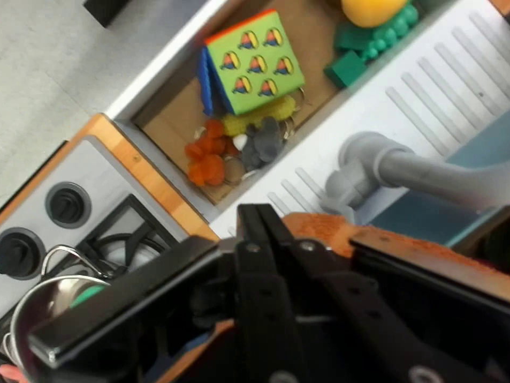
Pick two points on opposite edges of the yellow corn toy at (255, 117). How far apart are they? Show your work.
Real span ~ 8.2 cm
Edge pixels: (224, 128), (295, 104)
Apparent span = sqrt((295 - 224)**2 + (128 - 104)**2) = 75 px
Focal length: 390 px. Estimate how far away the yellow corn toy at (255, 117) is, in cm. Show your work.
Distance from the camera = focal length * real span / apparent span = 390 * 8.2 / 75 = 42.6 cm
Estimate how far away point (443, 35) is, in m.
0.344
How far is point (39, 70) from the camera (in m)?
0.971
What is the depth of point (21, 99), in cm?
99.1
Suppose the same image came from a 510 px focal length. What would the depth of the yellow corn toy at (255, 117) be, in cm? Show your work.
Distance from the camera = focal length * real span / apparent span = 510 * 8.2 / 75 = 55.8 cm
